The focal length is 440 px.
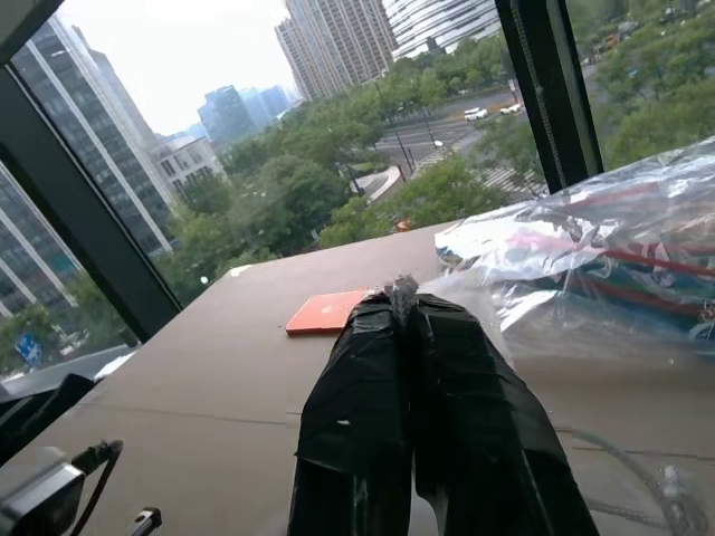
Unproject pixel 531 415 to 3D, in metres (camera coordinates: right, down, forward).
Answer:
(0.025, 0.021, 0.062)

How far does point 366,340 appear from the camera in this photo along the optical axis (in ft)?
0.249

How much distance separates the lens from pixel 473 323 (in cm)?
7.8

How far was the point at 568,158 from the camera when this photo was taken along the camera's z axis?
0.743 meters

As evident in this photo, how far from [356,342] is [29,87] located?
1520 millimetres

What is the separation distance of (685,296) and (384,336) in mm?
260

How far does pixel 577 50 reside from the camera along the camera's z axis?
0.684 m

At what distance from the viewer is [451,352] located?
0.233 feet

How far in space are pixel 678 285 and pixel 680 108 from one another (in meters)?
0.613

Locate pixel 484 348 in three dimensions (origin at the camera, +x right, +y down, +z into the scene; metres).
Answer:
(0.021, 0.013, 0.072)

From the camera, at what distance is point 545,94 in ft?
2.273

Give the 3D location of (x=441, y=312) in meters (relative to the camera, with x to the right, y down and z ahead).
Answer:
(0.016, 0.008, 0.082)

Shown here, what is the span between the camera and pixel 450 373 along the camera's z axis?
6.7 cm

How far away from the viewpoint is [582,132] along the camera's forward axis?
0.722m

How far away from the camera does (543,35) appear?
0.639m
